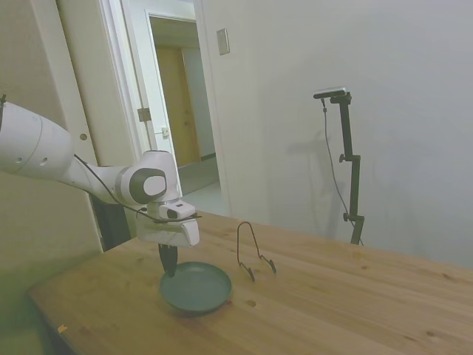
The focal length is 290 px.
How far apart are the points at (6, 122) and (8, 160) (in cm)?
5.8
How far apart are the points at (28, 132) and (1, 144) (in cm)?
3.9
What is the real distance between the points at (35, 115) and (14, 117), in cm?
4.0
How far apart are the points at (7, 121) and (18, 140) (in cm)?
3.0
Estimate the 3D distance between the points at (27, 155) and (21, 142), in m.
0.023
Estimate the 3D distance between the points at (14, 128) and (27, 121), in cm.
2.4
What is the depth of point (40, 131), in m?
0.465
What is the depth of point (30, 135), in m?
0.451
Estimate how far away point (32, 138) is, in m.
0.452
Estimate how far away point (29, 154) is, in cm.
45.4
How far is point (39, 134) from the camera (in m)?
0.462
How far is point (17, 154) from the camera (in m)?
0.443
